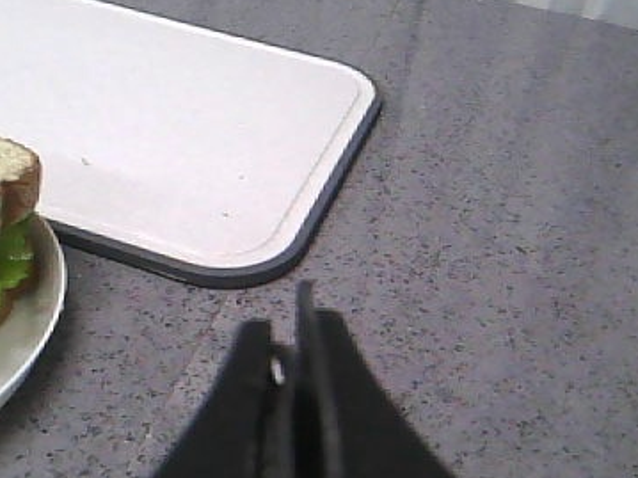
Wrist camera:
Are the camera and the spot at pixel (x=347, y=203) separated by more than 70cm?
no
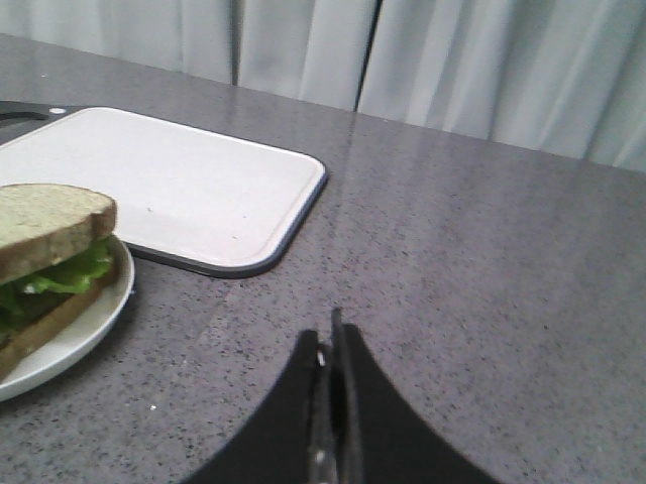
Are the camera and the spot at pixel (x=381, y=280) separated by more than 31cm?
yes
